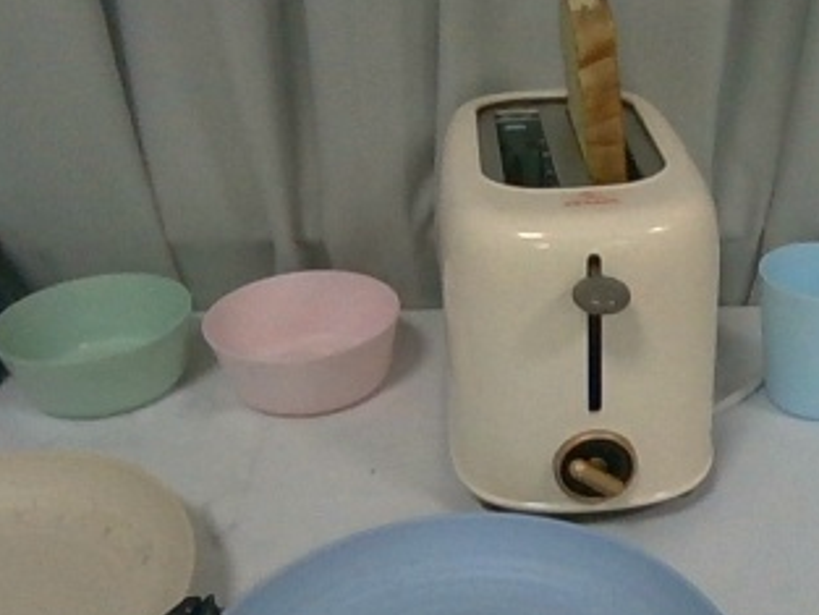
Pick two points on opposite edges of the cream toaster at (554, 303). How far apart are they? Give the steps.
Real size ~ 12.4 cm
Endpoints: (446, 303), (715, 303)
Size in the image = 715 - 446 = 269 px
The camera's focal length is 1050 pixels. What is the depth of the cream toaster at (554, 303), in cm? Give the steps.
Depth = focal length * real size / size in the image = 1050 * 12.4 / 269 = 48.4 cm
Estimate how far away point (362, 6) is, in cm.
58.1
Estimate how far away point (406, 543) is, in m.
0.475
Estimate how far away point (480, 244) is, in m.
0.457
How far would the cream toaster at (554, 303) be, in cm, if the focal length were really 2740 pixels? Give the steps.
Depth = focal length * real size / size in the image = 2740 * 12.4 / 269 = 126.3 cm
